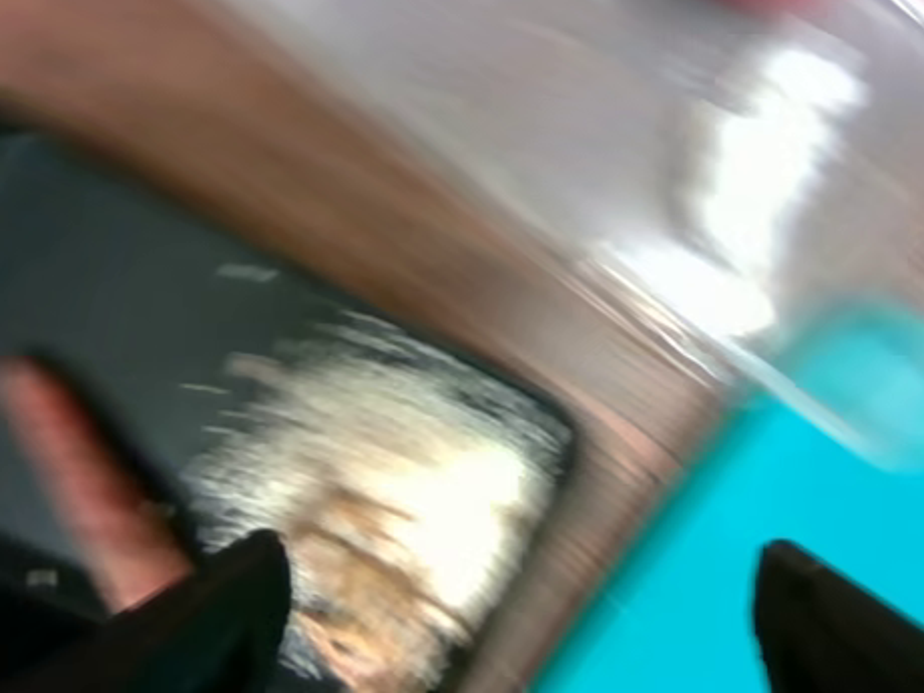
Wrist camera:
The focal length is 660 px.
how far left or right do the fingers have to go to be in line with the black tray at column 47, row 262 7.2 inches to the left.
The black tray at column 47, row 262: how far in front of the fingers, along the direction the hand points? Roughly 6.4 inches.
